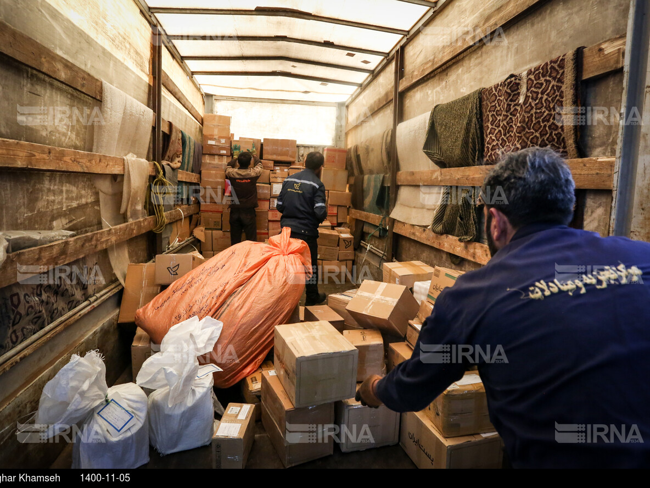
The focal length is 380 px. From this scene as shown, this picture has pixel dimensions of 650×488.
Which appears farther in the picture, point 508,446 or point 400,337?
point 400,337

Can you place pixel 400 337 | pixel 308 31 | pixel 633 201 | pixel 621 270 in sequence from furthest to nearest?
pixel 308 31 > pixel 400 337 > pixel 633 201 > pixel 621 270

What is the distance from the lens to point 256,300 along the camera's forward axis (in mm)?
2506

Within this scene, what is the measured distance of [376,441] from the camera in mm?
2101

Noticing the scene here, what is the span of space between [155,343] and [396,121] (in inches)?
132

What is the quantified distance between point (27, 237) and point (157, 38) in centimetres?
284

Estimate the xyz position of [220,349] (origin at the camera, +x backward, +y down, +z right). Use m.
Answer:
(-2.35, 0.66, -0.65)

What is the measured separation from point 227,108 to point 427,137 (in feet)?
16.3

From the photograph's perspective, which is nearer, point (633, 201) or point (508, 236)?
point (508, 236)

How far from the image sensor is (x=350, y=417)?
204cm

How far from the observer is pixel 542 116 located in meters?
2.04

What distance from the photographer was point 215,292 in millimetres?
2545

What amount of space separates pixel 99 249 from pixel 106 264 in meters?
0.34

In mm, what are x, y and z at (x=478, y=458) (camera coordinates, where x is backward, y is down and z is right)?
(-1805, 1030, 737)

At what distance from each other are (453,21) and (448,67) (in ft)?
1.14

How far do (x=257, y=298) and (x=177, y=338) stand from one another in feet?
1.93

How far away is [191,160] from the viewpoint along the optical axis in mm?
5254

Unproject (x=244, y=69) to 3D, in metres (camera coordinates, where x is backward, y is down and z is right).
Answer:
(-5.31, -2.46, -1.15)

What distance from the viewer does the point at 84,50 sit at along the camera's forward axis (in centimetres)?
245

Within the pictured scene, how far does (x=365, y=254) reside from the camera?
5.34 m

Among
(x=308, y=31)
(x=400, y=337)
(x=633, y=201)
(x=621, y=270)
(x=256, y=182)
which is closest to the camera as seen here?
(x=621, y=270)

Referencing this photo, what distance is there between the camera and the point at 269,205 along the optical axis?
6.45 meters

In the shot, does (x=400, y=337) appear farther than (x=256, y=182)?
No
